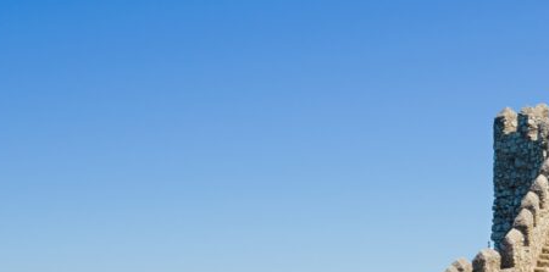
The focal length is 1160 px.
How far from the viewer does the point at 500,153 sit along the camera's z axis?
25237mm

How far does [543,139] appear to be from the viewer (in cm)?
2415

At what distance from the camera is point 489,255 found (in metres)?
19.4

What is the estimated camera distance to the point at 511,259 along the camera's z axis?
20134mm

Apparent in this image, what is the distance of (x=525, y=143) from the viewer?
24637mm

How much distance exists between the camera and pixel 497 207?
25175 mm

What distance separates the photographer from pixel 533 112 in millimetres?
24627
